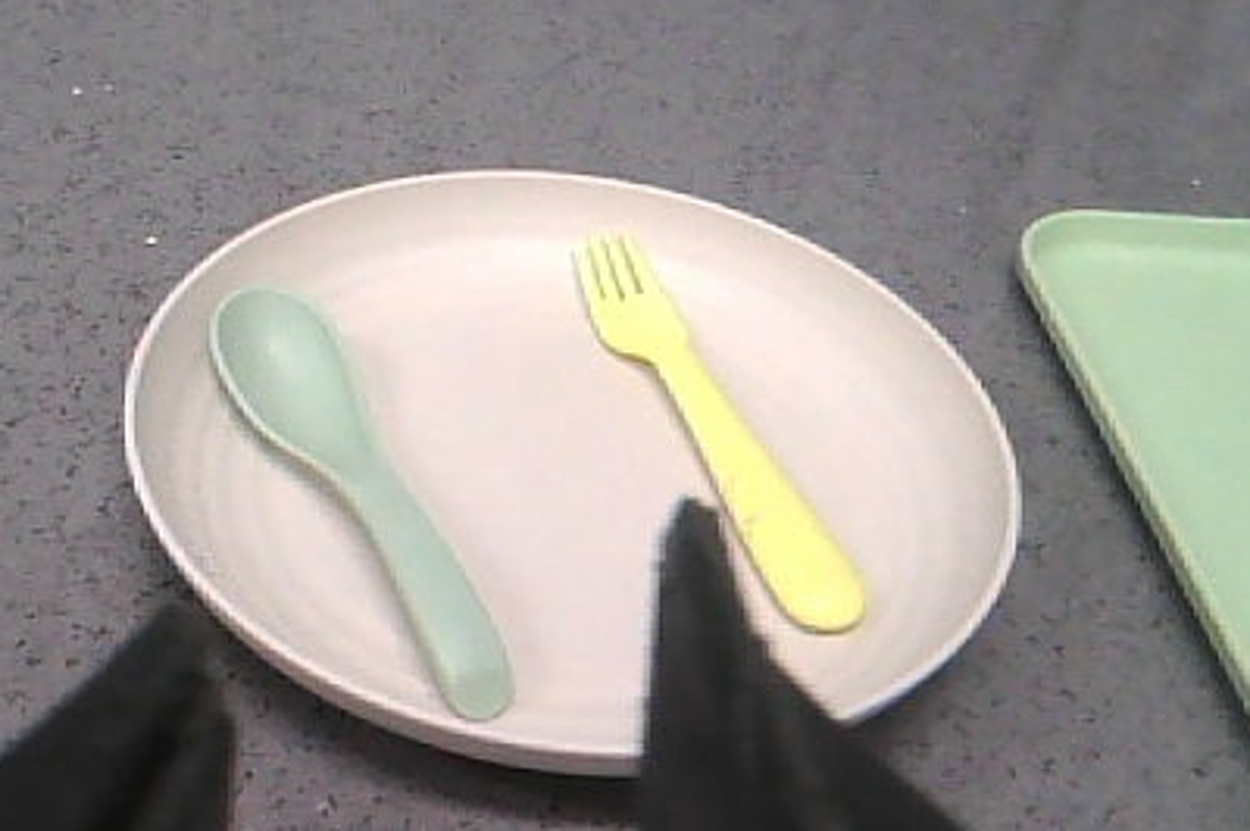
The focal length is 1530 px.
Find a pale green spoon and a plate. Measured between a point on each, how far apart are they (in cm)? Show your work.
Pale green spoon: at (282, 363), depth ≈ 41.1 cm
Plate: at (539, 445), depth ≈ 42.0 cm
Difference across the image ≈ 7.3 cm
Depth difference = 42.0 - 41.1 = 0.9 cm
Distance = √(difference across the image² + depth difference²) = √(7.3² + 0.9²) = 7.4 cm
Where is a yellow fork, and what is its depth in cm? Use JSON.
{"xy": [810, 576], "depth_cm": 37.5}
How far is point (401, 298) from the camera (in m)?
0.46
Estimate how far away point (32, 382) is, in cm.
42.6
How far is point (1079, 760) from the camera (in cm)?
34.8
